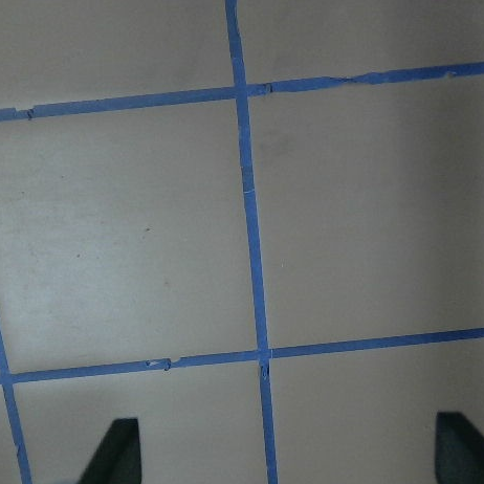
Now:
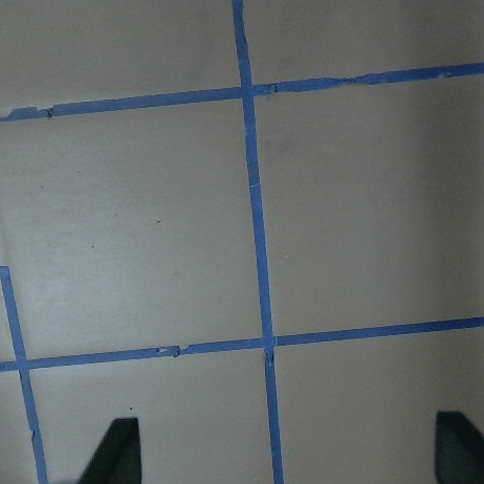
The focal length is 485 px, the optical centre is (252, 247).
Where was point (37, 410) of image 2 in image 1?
[21, 425]
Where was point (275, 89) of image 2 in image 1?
[270, 89]
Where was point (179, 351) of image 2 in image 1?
[170, 364]
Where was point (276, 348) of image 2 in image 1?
[271, 360]
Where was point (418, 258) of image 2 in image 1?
[420, 267]
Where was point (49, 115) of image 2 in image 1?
[30, 117]
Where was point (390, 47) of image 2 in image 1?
[392, 45]
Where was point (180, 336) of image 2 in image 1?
[171, 349]
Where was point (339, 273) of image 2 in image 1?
[338, 283]
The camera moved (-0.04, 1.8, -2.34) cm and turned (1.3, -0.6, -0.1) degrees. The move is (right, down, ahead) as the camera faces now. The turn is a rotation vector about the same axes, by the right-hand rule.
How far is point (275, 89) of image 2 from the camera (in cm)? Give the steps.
Match in image 1: (270, 89)
Lens distortion: small
Without the rotation = (270, 89) rotated by (-1.3, 0.6, 0.1) degrees = (275, 101)
Disparity in y = 101 − 89 = 12 px
Pixels from centre = 101 − 247 = -146 px
Depth = (focal length × move down − pixels from centre × move ahead) ÷ disparity = (485 × 1.8 − (-146) × (-2.34)) ÷ 12 = (873 − 341.64) ÷ 12 = 531.36 ÷ 12 = 44.3 cm
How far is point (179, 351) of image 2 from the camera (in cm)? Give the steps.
Match in image 1: (170, 364)
Lens distortion: small
Without the rotation = (170, 364) rotated by (-1.3, 0.6, 0.1) degrees = (175, 375)
Disparity in y = 375 − 351 = 24 px
Pixels from centre = 375 − 247 = 128 px
Depth = (focal length × move down − pixels from centre × move ahead) ÷ disparity = (485 × 1.8 − 128 × (-2.34)) ÷ 24 = (873 − (-299.52)) ÷ 24 = 1172.52 ÷ 24 = 48.9 cm
